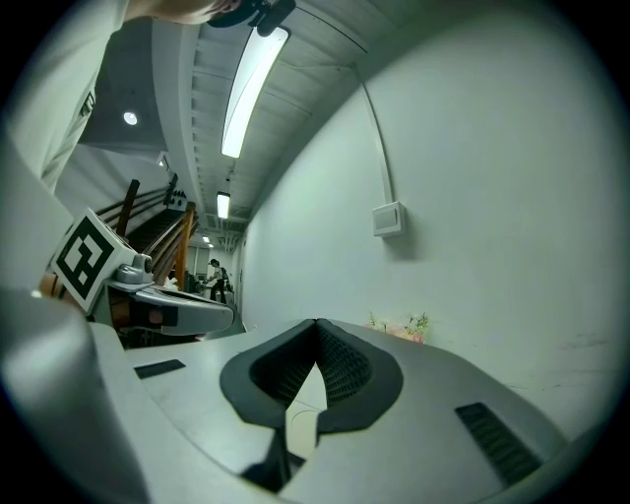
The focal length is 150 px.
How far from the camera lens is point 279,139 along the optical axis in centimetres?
141.2

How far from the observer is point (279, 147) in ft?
5.01

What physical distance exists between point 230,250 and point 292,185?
12.016 ft

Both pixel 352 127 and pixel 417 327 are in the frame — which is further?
pixel 352 127

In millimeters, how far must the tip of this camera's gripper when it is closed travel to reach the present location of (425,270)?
351

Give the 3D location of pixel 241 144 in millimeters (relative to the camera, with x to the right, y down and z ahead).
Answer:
(-643, -911, 1072)

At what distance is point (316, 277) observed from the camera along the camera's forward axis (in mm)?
719

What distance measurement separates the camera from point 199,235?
3.53 metres

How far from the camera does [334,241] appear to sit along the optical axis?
0.64 meters

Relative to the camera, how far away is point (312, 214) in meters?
0.81

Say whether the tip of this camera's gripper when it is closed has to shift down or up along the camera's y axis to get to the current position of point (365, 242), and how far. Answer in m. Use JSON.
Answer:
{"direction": "up", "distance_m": 0.073}

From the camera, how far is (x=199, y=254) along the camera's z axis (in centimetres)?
354.6

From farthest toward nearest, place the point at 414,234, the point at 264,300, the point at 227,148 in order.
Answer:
the point at 264,300 → the point at 227,148 → the point at 414,234

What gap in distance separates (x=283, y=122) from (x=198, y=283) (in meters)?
3.91

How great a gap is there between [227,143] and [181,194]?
232.0 cm

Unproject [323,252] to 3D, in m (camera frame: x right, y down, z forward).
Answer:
(0.037, 0.018, 0.692)

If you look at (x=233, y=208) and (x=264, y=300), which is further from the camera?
(x=233, y=208)

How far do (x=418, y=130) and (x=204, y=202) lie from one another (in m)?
3.84

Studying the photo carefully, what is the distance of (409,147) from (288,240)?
885 mm

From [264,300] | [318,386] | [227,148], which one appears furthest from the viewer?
[264,300]

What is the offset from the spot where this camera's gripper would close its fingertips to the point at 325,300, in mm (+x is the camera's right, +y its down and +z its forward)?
(50, 177, 531)

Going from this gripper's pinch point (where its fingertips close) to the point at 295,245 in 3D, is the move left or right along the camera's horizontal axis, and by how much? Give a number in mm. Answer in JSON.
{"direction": "left", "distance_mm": 120}

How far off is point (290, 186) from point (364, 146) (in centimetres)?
76.6

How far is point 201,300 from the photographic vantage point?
153 mm

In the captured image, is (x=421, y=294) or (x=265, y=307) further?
(x=265, y=307)

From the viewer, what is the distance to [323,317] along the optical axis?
63.4 centimetres

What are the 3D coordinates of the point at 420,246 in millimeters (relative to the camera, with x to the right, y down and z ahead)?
(269, -5, 337)
